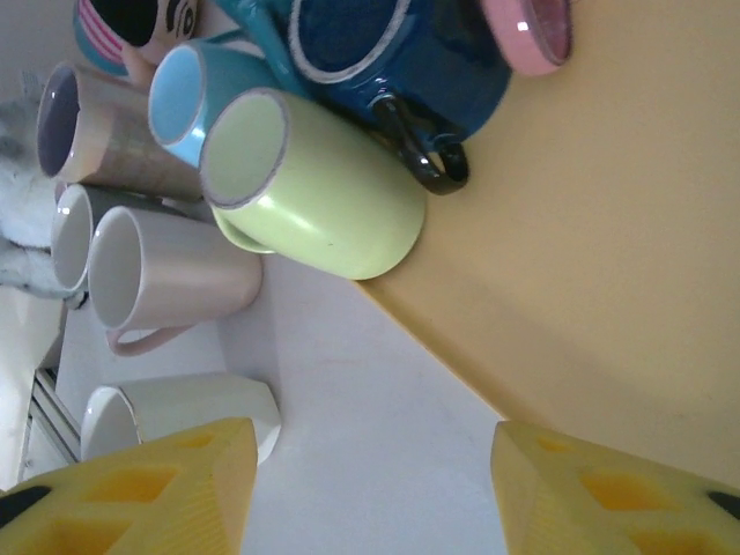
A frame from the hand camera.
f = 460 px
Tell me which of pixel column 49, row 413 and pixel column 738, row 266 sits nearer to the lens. Out of pixel column 49, row 413 and pixel column 738, row 266, closest to the camera is pixel column 738, row 266.
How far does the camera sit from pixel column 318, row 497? Relative to the camera, pixel column 318, row 497 sits at a depth of 31.3 cm.
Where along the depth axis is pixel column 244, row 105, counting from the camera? Pixel column 244, row 105 lies at roughly 20.6 cm from the camera.
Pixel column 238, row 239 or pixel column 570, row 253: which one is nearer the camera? Comparing how far pixel column 238, row 239 and pixel column 570, row 253 are from the camera, the nearer is pixel column 570, row 253.
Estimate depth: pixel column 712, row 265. Pixel column 712, row 265 sits 18.2 cm from the camera.
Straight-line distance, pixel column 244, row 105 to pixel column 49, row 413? A straight line from pixel column 244, row 105 to pixel column 49, row 413 would be 64.2 cm long.
